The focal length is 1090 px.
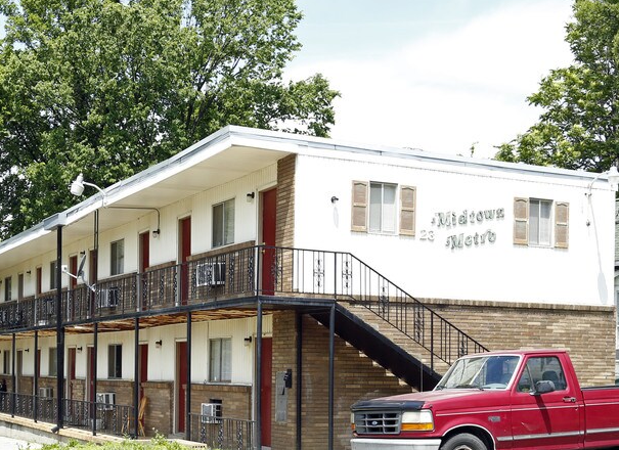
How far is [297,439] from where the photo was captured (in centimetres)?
2254

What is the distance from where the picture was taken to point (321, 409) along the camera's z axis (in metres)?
22.9

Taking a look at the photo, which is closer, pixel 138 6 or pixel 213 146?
pixel 213 146

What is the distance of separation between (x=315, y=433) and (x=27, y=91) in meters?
30.4

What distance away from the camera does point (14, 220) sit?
5461 cm

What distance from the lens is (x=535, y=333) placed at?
25251mm

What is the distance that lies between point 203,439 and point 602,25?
101ft

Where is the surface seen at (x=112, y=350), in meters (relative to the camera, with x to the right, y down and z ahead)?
(-6.57, 4.17, 35.89)

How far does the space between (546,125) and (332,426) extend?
32.6 metres

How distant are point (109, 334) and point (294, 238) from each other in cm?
1513

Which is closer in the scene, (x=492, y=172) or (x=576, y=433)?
(x=576, y=433)

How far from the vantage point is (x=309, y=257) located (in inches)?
887

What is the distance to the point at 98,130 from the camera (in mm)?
48848

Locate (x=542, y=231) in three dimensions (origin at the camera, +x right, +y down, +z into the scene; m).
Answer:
(5.54, 0.16, 25.92)

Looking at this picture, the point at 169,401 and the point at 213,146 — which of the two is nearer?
the point at 213,146

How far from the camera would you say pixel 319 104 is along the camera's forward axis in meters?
50.7

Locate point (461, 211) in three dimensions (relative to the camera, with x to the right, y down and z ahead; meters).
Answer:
(3.46, -0.31, 24.73)

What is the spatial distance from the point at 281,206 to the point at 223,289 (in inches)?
113

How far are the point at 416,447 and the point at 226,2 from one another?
3717 centimetres

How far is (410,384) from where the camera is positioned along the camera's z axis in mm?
22962

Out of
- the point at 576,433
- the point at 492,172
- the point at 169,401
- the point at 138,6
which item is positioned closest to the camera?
the point at 576,433

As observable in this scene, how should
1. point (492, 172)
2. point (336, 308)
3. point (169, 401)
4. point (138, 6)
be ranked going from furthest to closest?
point (138, 6) > point (169, 401) > point (492, 172) > point (336, 308)

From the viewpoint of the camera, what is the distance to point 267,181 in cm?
2427
